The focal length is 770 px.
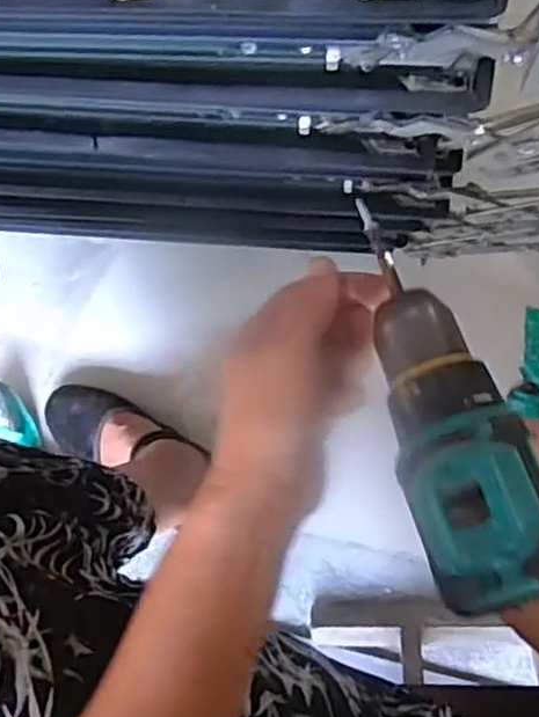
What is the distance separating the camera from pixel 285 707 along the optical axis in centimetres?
43.3

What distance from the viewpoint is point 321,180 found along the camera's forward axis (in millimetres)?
549

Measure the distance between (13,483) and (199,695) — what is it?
0.202m

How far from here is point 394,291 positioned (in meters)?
0.363

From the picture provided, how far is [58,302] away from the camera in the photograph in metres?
0.848

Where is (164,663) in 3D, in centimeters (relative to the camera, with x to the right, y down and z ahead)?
(-4.5, 12.9, 32.2)

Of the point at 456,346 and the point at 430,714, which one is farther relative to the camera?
the point at 430,714

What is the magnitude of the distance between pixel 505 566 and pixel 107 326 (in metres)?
0.622

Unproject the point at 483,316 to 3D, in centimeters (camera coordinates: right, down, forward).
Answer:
(22.3, -4.3, 81.2)

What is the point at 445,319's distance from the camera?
1.143ft

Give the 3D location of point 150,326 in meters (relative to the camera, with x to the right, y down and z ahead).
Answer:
(-0.130, -0.035, 0.837)

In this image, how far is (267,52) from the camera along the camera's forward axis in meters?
0.358

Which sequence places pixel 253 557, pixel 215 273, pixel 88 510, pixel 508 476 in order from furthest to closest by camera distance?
pixel 215 273, pixel 88 510, pixel 253 557, pixel 508 476

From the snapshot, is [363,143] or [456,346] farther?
[363,143]

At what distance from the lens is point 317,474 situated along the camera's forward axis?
0.370m

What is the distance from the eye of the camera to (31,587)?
0.410 meters

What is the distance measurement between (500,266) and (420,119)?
442 millimetres

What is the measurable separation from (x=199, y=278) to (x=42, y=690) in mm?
521

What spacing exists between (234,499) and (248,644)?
0.068 m

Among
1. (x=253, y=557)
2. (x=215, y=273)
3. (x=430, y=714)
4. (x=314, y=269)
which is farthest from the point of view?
(x=215, y=273)

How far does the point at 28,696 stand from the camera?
37.1 centimetres

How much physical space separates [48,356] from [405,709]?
1.774 feet

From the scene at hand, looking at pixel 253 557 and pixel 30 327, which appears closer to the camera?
pixel 253 557
